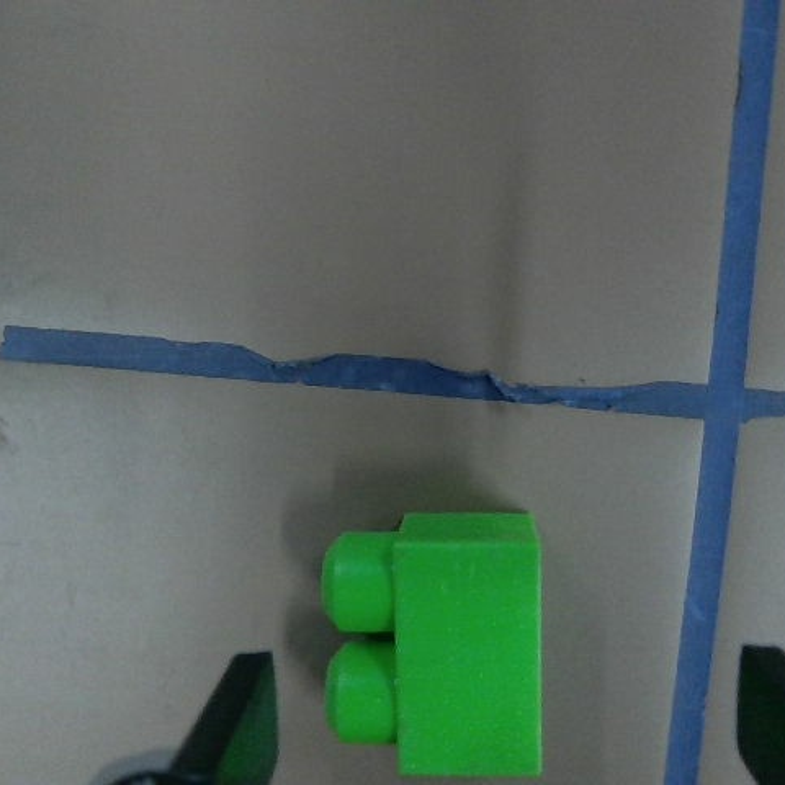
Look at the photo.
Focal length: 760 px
<question>Forward gap along the gripper's axis between gripper tips and the block in centimeters? No need to be exact.</question>
<answer>3 centimetres</answer>
<question>The block: lateral and vertical shift needed to align the TCP in centimeters? No need to be exact.</question>
<answer>1 centimetre to the left and 2 centimetres down</answer>
